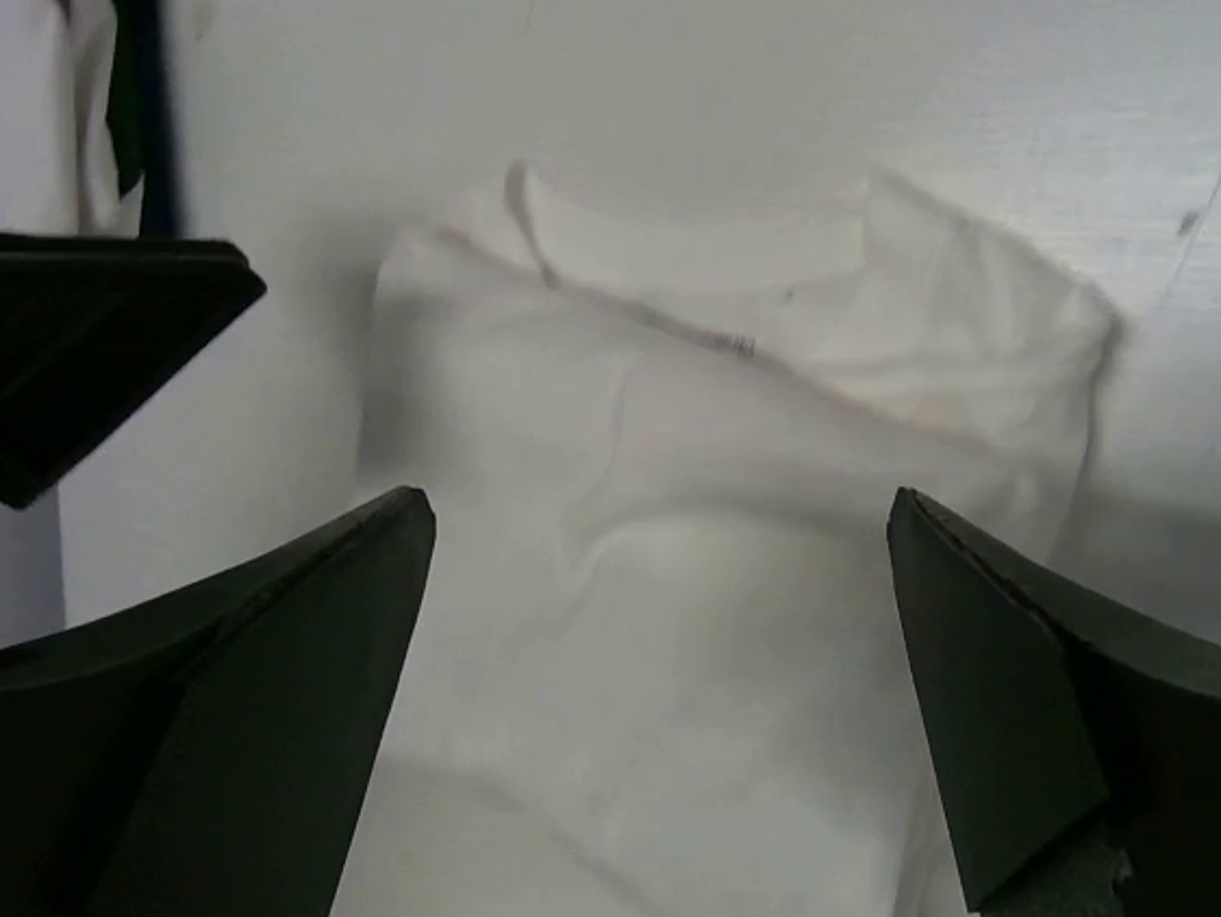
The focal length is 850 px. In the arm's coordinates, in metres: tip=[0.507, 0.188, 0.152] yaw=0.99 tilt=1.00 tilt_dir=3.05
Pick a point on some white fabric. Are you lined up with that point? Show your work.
White fabric: pixel (659, 659)
Spot straight below the gripper: (930, 452)
Offset right in the picture ≈ -0.104 m
Offset up in the picture ≈ -0.085 m
Picture right, in the arm's axes = (cos(yaw), sin(yaw)) = (cos(0.99), sin(0.99)) = (0.549, 0.836)
Picture up, in the arm's axes = (-sin(yaw), cos(yaw)) = (-0.836, 0.549)
Move = offset right × picture right + offset up × picture up = -0.104 × (0.549, 0.836) + (-0.085) × (-0.836, 0.549) = (0.014, -0.134) m
Goal = tip + move = (0.507, 0.188) + (0.014, -0.134) = (0.521, 0.054) m
Length of the move = √(0.014² + (-0.134)²) = 0.135 m
Lined up (within 0.02 m)? 0.135 ≥ 0.02, so no
